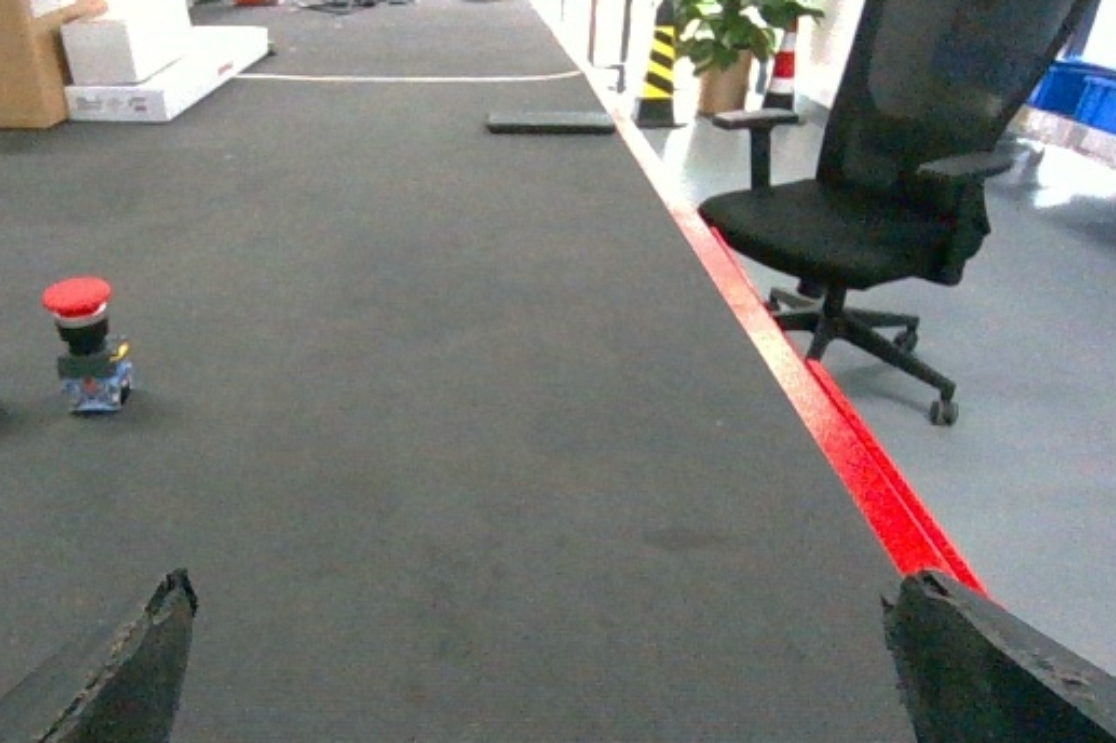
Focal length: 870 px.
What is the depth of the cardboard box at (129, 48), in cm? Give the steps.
True size ≈ 8.8 cm
Edges: (120, 12), (139, 81)
Apparent size = √((139 - 120)² + (81 - 12)²) = 72 px
Depth = focal length · true size / apparent size = 870 · 8.8 / 72 = 106.3 cm
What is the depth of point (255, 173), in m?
0.975
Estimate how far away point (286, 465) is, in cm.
49.0
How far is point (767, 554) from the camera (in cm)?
42.9
